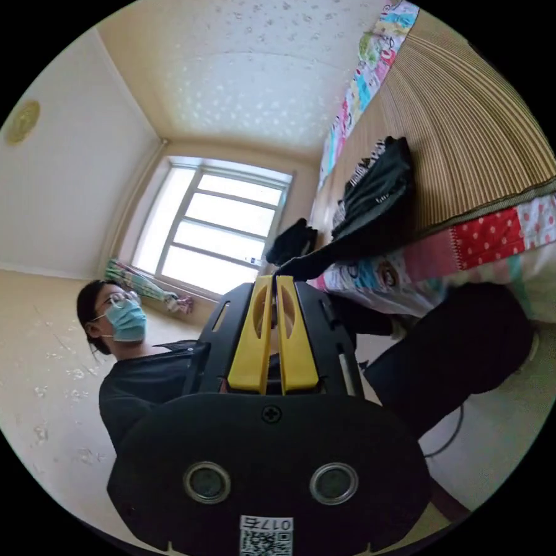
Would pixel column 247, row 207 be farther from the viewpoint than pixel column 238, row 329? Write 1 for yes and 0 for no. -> 1
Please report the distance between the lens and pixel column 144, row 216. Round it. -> Approximately 2.0 metres
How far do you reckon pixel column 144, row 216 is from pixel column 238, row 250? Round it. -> Approximately 1.6 metres
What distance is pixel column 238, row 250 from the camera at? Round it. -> Approximately 2.0 metres
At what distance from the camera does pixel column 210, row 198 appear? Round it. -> Approximately 2.1 metres
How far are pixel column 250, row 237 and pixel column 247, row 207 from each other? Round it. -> Approximately 0.4 metres
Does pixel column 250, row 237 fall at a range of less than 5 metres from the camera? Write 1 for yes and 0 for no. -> 1
